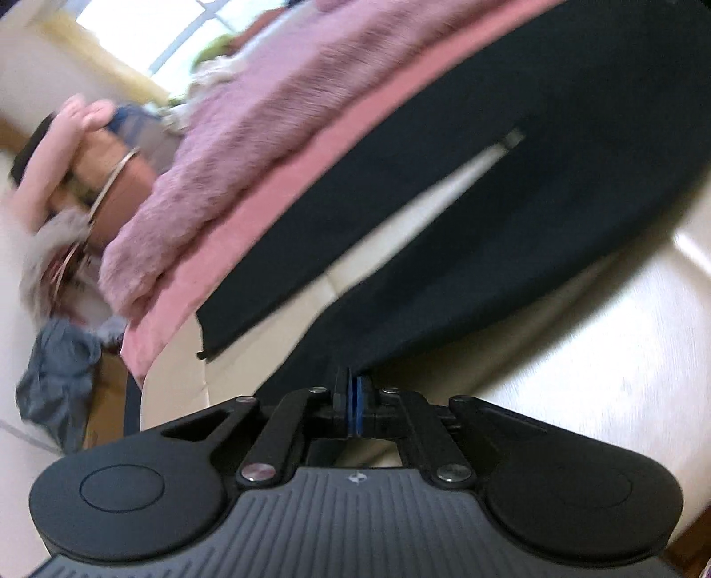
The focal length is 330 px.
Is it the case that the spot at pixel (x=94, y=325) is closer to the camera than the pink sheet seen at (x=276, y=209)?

No.

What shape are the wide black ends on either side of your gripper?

They are rounded, like flat discs.

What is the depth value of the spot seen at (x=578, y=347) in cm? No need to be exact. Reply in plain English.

Maybe 15 cm.

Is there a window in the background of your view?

Yes, there is.

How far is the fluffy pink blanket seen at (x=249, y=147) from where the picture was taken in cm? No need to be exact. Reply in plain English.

The camera is 42 cm from the fluffy pink blanket seen at (x=249, y=147).

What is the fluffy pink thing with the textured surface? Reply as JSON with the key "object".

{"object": "blanket"}

